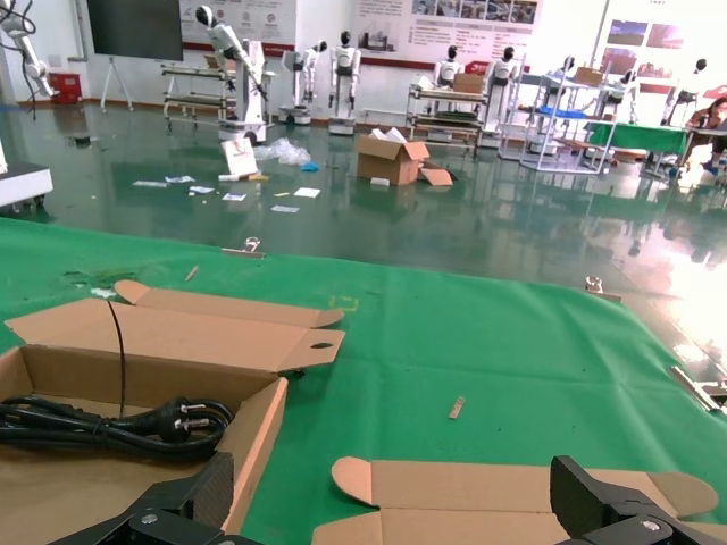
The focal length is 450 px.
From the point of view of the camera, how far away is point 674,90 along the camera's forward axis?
5090mm

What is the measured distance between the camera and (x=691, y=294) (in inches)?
107.21

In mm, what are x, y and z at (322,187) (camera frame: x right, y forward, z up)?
(-396, 4023, 792)

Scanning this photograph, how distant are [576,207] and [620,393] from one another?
160.92 inches

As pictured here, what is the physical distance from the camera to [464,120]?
5.609m

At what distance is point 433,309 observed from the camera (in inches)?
24.93

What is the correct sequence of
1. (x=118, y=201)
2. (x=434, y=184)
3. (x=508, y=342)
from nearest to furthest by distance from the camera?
1. (x=508, y=342)
2. (x=118, y=201)
3. (x=434, y=184)

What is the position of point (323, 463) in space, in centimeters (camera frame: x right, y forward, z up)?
(-3.6, 36.9, -15.7)

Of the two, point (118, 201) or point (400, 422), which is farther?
point (118, 201)

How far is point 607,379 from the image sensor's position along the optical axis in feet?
1.666

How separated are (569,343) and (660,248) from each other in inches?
138.83

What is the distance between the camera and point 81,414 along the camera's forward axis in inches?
13.97

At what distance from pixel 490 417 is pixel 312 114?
246.83 inches

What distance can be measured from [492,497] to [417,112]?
5.972 m

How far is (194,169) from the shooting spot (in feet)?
13.635

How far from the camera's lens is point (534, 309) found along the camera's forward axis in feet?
2.141

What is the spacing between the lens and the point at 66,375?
1.316ft

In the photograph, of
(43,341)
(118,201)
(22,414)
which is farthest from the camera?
(118,201)

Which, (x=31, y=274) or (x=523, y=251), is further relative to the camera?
(x=523, y=251)

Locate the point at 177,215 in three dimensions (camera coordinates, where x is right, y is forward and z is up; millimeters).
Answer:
(-1326, 3128, 427)

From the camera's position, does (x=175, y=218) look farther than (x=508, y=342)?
Yes

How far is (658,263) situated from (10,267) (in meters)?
3.594

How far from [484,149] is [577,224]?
228.4 cm
